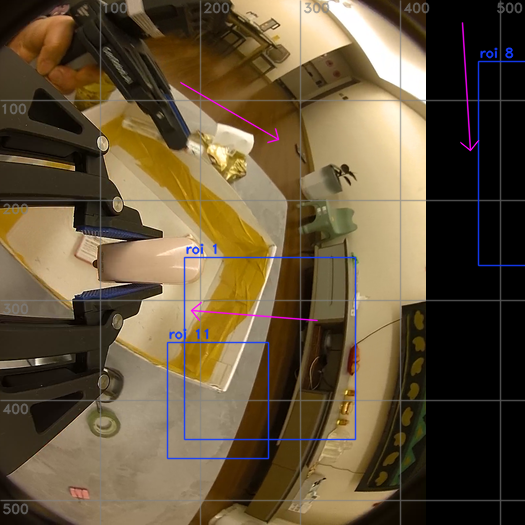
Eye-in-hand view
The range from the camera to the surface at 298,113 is 3.4 m.
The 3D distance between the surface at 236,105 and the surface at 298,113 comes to 3.2 m.
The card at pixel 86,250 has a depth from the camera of 0.2 m.
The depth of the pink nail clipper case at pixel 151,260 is 0.1 m.
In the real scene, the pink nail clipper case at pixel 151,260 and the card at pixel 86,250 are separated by 0.2 m, point to point.
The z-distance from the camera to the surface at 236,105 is 1.6 m.
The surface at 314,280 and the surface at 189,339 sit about 1.4 m from each other.
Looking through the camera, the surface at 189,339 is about 0.3 m away.
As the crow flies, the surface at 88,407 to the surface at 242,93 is 2.8 m.
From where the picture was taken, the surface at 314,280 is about 1.4 m away.
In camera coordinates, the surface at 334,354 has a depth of 1.2 m.
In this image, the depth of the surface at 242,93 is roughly 1.8 m.
